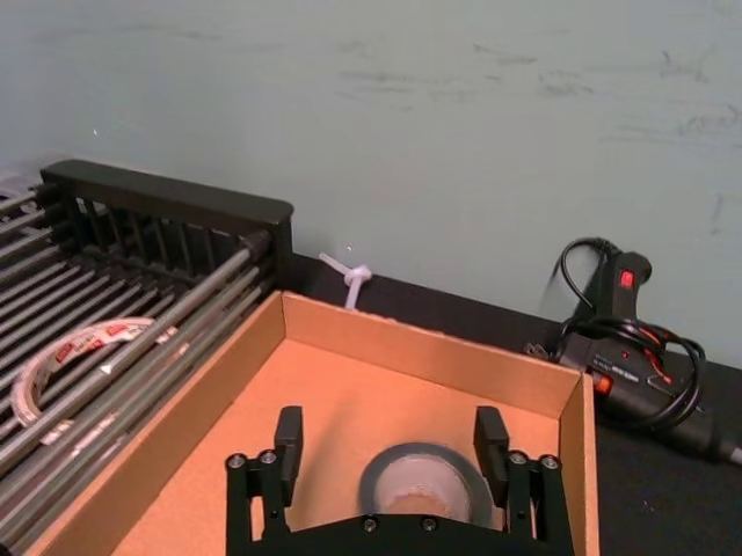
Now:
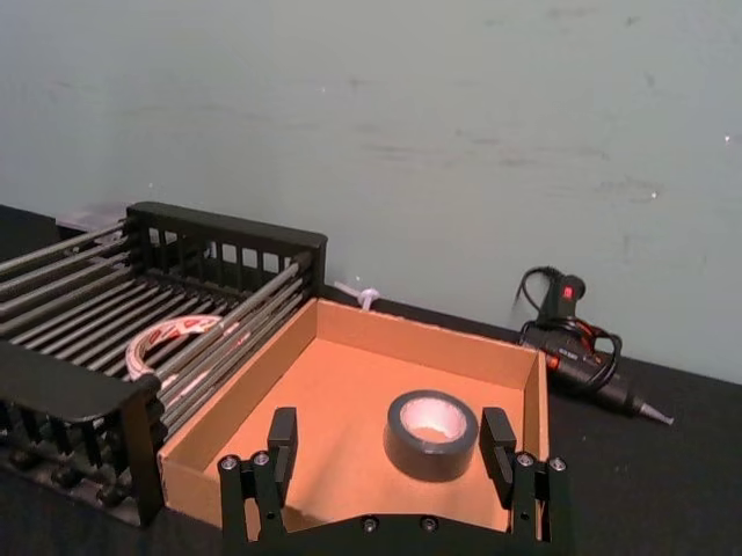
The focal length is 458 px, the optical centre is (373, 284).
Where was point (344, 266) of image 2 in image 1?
[329, 233]
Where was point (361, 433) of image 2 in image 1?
[328, 499]
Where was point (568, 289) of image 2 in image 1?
[627, 274]
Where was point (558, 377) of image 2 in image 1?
[610, 404]
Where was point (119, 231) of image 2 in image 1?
[33, 202]
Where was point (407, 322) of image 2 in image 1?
[402, 326]
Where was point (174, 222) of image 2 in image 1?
[102, 190]
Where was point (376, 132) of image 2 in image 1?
[359, 53]
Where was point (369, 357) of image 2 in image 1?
[352, 367]
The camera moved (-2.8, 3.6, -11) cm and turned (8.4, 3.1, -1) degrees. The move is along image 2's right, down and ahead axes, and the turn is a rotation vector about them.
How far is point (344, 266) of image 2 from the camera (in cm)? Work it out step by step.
Same point in image 1: (329, 233)
Lens distortion: small
With the camera's turn undone = (329, 233) rotated by (-8.4, -3.1, 1) degrees = (304, 299)
Disparity in x = 304 - 344 = -40 px
Pixels from centre = 304 - 373 = -69 px
Depth = (focal length × move right - pixels from centre × move ahead) / disparity = (458 × (-2.8) - (-69) × (-11)) / (-40) = (-1282.4 - 759) / (-40) = -2041.4 / (-40) = 51.0 cm
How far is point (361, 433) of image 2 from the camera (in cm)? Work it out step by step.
Same point in image 1: (328, 499)
Lens distortion: small
With the camera's turn undone = (328, 499) rotated by (-8.4, -3.1, 1) degrees = (293, 589)
Disparity in y = 589 - 433 = 156 px
Pixels from centre = 589 - 284 = 305 px
Depth = (focal length × move down - pixels from centre × move ahead) / disparity = (458 × 3.6 - 305 × (-11)) / 156 = (1648.8 - (-3355)) / 156 = 5003.8 / 156 = 32.1 cm
